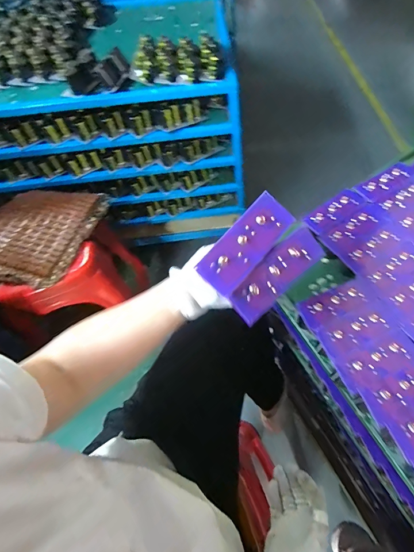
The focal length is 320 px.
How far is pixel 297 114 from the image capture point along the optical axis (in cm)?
188.1

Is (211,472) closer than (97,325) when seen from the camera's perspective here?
No

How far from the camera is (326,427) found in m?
0.852

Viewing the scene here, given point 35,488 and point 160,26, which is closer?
point 35,488

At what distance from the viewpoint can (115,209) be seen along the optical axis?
117.6 centimetres

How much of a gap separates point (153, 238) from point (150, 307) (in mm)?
885

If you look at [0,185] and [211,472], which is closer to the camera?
[211,472]

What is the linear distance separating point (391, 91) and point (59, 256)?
253.9 cm

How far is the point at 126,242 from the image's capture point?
4.268 feet

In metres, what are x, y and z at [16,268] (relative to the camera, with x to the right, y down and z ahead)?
(-0.474, -0.027, 0.880)

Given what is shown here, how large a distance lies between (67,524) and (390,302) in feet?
1.690

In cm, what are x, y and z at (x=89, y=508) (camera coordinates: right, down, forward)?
(-8.6, 17.4, 27.7)

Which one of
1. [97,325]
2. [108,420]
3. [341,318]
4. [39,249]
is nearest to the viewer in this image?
[97,325]

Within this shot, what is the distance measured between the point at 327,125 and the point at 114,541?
2.134 metres

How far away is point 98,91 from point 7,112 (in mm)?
223

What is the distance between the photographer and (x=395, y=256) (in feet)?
1.858

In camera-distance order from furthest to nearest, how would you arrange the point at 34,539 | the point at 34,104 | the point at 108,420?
1. the point at 34,104
2. the point at 108,420
3. the point at 34,539

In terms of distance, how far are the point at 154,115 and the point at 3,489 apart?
842mm

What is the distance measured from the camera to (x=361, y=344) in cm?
50.4

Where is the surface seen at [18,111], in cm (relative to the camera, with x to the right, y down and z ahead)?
(-45.6, -41.0, 81.2)

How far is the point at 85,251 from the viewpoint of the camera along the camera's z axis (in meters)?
0.895

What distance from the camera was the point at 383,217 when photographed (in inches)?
23.93

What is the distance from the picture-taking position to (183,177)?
3.455 feet
